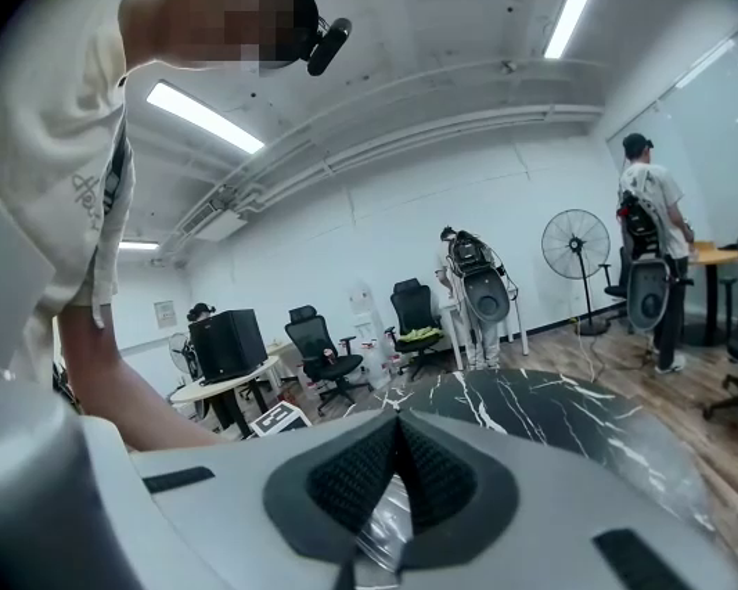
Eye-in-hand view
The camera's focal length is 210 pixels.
closest to lens, the spot at column 346, row 215 or the spot at column 546, row 306:
the spot at column 546, row 306
camera depth of the spot at column 380, row 165:
2.73 m
the spot at column 489, row 315 z distance from camera:
1.40 m
the spot at column 267, row 155 depth:
2.52 m
the spot at column 471, row 182 depth value:
2.34 m
measured distance the spot at column 346, row 215 to the spot at column 471, row 182:
1.73 m
the spot at column 391, row 364 depth:
2.46 m
